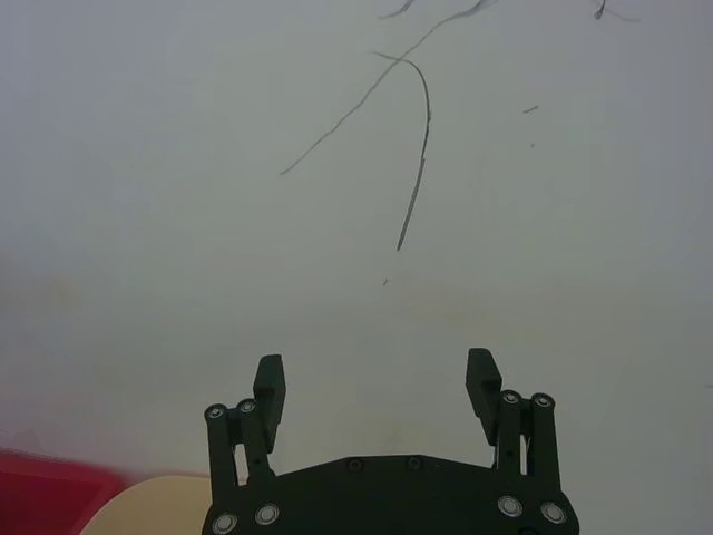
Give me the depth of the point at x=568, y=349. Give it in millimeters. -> 274 millimeters
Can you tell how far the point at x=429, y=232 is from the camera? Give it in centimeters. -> 27 centimeters
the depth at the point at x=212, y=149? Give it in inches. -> 11 inches
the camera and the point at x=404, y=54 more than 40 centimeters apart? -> No
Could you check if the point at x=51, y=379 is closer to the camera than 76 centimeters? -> Yes
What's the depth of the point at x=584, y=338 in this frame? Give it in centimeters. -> 27 centimeters
